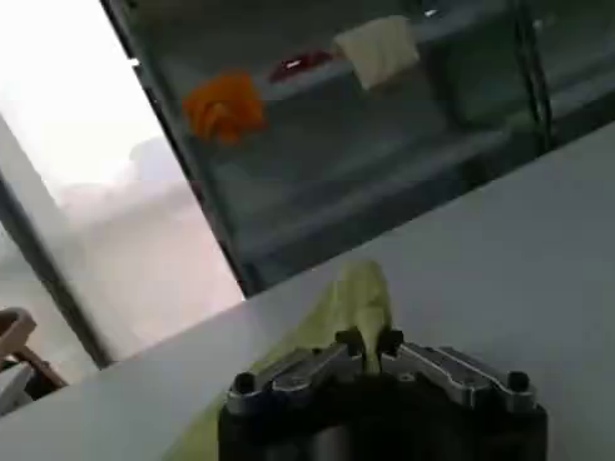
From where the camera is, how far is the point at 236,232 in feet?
4.515

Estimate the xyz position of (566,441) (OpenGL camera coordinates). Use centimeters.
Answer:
(14.2, -11.6, -21.2)

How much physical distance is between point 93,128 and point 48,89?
7.15 inches

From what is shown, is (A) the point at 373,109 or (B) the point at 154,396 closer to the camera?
(B) the point at 154,396

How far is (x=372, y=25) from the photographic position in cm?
110.2

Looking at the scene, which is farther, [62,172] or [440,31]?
[62,172]

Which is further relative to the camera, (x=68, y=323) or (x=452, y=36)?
(x=68, y=323)

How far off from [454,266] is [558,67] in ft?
5.418

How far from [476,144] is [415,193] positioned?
1.242 feet

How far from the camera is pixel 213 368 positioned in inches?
18.14

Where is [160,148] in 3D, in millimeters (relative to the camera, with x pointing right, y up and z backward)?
(-542, 306, -1597)

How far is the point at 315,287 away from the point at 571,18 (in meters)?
1.786

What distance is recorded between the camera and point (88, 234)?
163.6 centimetres

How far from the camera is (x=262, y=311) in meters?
0.554

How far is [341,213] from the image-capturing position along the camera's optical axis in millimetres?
1158

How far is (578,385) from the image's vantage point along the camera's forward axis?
241 mm

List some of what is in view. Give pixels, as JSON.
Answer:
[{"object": "shirt", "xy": [348, 302]}]

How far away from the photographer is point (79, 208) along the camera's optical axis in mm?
1613
